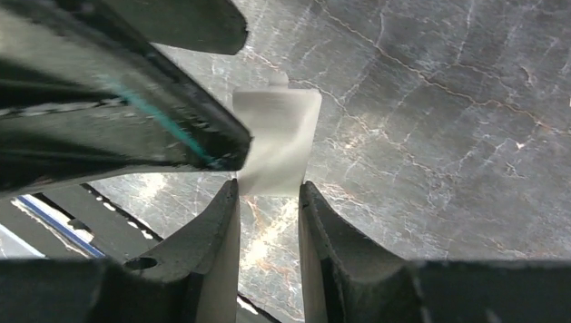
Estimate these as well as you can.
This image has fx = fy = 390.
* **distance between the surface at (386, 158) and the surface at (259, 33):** 3.1 in
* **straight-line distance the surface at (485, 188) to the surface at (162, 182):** 6.9 in
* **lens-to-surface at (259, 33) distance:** 6.6 in
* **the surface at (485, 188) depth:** 6.8 in
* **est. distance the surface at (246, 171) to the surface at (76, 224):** 8.7 in
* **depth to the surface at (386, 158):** 7.1 in
